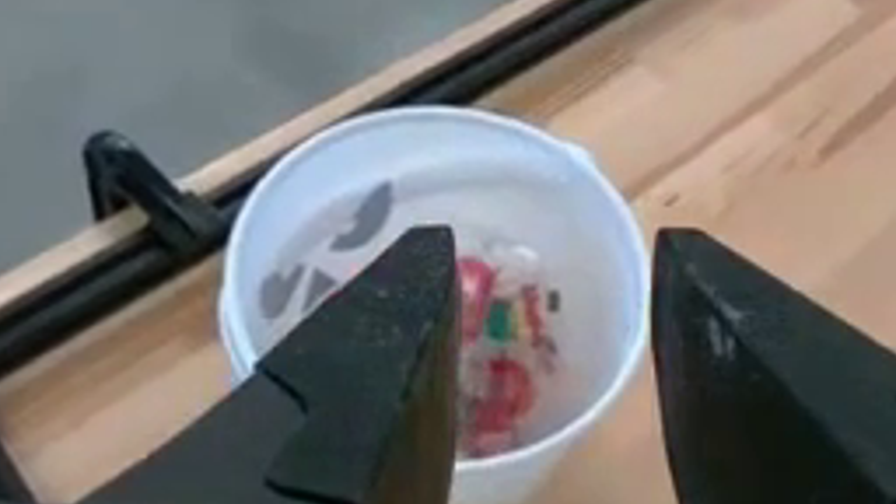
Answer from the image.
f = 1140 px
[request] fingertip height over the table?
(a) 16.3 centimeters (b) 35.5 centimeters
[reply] b
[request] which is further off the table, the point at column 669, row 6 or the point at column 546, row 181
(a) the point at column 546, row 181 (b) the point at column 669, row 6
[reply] a
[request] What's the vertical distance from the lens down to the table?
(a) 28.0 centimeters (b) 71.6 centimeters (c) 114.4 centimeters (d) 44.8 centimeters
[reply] d
